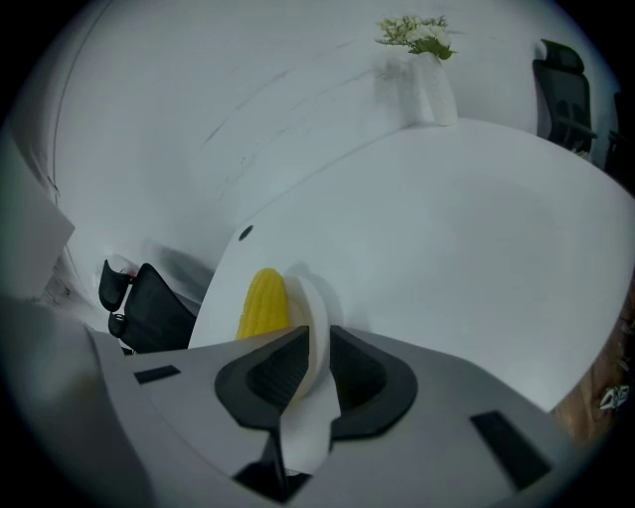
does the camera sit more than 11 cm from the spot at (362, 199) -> Yep.
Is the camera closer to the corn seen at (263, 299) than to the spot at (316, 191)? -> Yep.
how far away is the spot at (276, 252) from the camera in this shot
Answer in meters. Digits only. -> 0.288
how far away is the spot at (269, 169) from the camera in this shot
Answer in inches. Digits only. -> 18.4
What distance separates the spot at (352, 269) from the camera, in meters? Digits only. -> 0.168
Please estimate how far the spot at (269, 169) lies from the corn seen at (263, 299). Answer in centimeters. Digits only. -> 47.9
